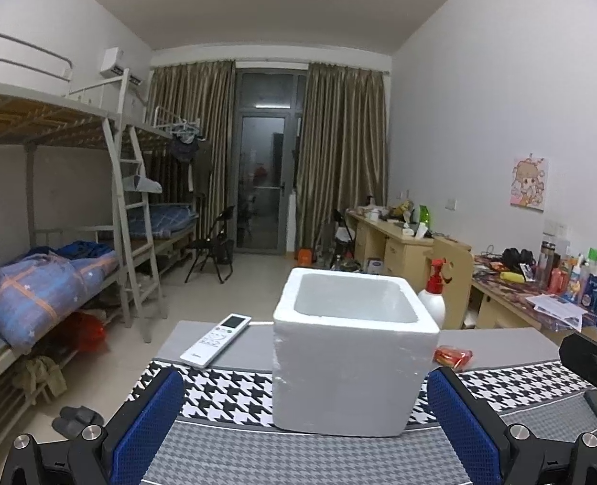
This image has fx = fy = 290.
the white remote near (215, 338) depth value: 1.6 ft
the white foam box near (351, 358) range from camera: 0.9 ft
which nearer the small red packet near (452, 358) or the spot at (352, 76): the small red packet near (452, 358)
